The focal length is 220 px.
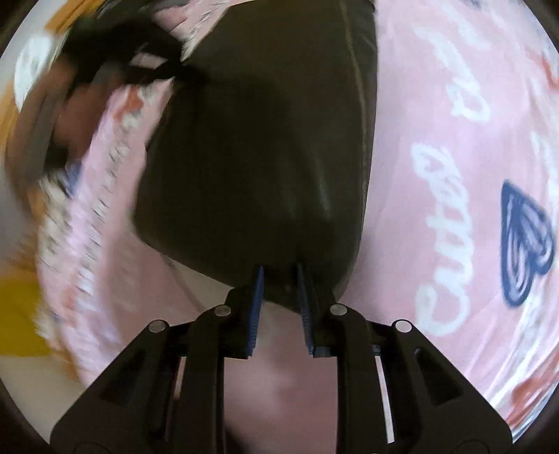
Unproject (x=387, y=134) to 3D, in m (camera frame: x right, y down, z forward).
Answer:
(0.100, -0.076, 0.172)

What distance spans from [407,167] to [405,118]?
5.3cm

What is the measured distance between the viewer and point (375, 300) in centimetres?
15.7

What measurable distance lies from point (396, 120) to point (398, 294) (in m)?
0.159

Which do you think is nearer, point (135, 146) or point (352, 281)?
point (352, 281)

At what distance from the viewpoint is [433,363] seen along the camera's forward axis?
46mm

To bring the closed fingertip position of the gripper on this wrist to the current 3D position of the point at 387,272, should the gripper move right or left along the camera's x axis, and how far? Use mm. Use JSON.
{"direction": "right", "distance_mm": 87}

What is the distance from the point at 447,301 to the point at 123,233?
40.8 cm

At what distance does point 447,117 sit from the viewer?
0.502 ft

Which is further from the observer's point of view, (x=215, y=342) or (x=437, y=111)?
(x=437, y=111)

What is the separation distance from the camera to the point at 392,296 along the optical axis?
15.3cm

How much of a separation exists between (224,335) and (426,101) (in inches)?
10.09

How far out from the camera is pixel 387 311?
151 mm

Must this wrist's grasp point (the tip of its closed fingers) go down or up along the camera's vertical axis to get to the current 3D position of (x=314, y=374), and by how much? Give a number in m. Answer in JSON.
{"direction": "down", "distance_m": 0.110}

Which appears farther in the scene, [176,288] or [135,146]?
[135,146]

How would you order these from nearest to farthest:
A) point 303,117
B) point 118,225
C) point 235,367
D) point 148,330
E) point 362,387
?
point 362,387, point 148,330, point 303,117, point 235,367, point 118,225

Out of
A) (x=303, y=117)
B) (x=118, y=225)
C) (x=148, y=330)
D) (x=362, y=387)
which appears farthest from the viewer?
(x=118, y=225)

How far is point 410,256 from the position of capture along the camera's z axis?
0.501ft

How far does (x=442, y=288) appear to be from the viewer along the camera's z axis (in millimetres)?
137

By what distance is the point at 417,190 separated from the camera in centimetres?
15.8

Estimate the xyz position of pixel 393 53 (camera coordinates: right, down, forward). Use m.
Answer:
(0.139, -0.199, 0.179)

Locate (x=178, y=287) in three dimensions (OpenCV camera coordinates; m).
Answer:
(-0.115, 0.081, 0.214)

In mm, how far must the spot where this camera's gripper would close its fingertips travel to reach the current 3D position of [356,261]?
72

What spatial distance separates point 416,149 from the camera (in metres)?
0.162

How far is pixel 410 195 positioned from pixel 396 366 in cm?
14.5

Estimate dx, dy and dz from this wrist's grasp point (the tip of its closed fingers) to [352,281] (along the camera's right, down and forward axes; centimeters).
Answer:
(5.8, 1.8, 3.6)

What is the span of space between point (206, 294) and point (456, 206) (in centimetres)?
25.5
